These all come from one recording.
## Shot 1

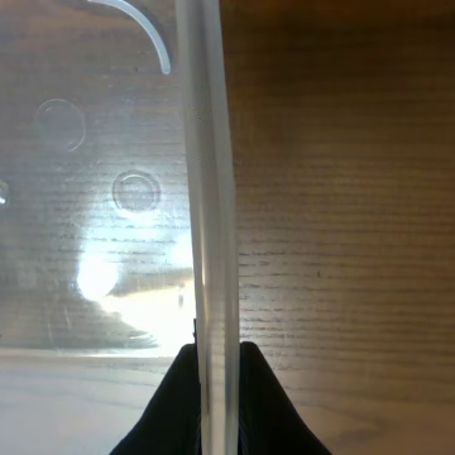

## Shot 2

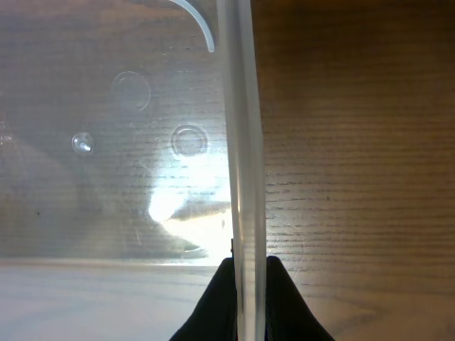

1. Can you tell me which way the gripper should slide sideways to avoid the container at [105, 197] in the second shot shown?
right
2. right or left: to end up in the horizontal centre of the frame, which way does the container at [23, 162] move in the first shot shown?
right
